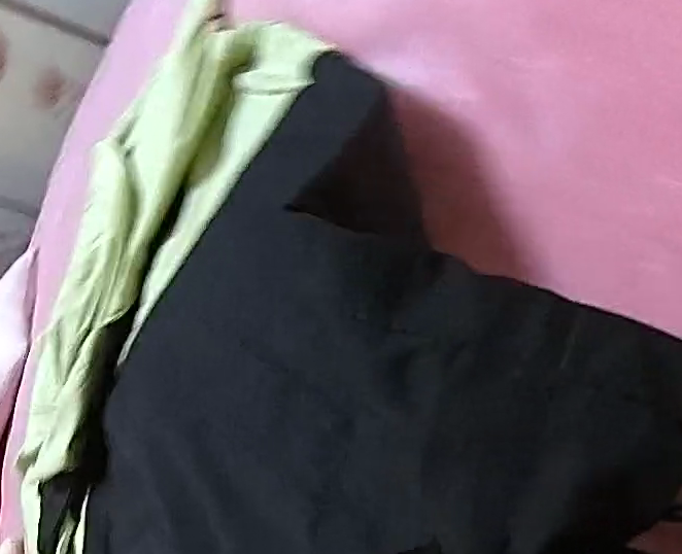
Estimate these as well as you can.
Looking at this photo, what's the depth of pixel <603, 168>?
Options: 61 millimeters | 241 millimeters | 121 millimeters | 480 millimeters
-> 121 millimeters
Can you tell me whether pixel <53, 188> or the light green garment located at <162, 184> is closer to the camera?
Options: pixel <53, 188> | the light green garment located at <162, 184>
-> the light green garment located at <162, 184>
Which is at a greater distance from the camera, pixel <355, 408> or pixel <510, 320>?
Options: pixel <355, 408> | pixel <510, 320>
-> pixel <355, 408>
